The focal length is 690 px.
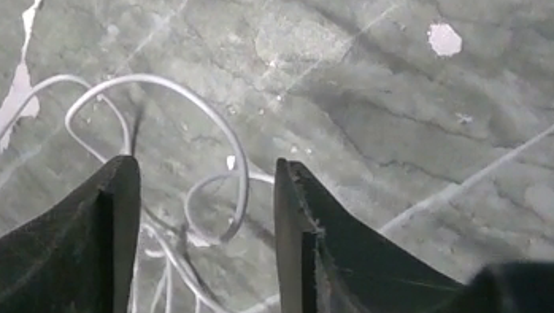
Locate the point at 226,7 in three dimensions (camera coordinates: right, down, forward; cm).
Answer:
(-1.3, -3.8, 17.3)

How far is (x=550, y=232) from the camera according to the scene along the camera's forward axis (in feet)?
0.489

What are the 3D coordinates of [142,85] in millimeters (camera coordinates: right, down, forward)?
(-39, -21, 197)

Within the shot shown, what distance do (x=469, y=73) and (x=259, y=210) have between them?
0.228ft

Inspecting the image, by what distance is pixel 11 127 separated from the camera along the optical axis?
0.775 feet

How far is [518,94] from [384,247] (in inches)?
2.48

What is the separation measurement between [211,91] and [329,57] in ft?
0.122

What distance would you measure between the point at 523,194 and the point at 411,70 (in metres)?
0.035

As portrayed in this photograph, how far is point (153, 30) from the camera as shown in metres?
0.189

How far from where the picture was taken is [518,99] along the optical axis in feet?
0.470

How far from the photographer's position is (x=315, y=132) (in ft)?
0.561

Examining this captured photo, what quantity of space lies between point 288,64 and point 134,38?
51 millimetres

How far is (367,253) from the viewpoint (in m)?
0.093

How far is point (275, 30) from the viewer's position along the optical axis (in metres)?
0.168

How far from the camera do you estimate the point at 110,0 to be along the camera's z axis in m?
0.193

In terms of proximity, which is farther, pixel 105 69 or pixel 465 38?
pixel 105 69

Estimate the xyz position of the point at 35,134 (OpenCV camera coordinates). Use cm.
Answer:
(-8.2, -0.8, 23.0)

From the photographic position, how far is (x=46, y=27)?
8.32 inches

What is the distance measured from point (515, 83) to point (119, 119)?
115 millimetres
